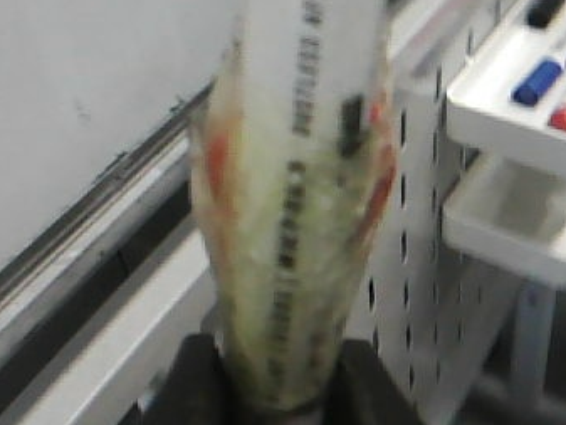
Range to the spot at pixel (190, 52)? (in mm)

227 millimeters

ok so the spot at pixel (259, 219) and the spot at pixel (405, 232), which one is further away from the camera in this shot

the spot at pixel (405, 232)

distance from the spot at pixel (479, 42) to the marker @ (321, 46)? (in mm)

395 millimeters

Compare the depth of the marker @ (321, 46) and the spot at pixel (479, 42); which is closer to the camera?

the marker @ (321, 46)

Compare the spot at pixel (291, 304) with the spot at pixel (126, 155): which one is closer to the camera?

the spot at pixel (291, 304)

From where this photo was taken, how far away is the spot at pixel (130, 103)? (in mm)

214 millimeters

